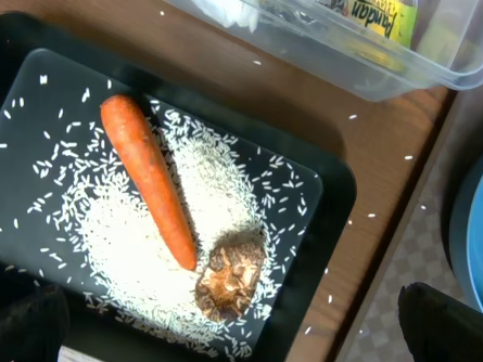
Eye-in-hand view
Operator: Is the carrot at x=125, y=123 within 1 in of the gripper's line of approach?
Robot: No
Operator: The black tray at x=21, y=49 — how much sideways and how much up or down to line up? Answer in a sentence.
Robot: You'd go 6.1 in to the left and 1.8 in up.
Operator: What is the remaining forward travel for the fingers to reach the carrot at x=125, y=123? Answer in a sentence.
Robot: That'd be 6.3 in.
Operator: I need the approach-axis distance from the fingertips to the black tray at x=21, y=49. Tell me briefly.
Robot: Roughly 7.8 in ahead of the tips.
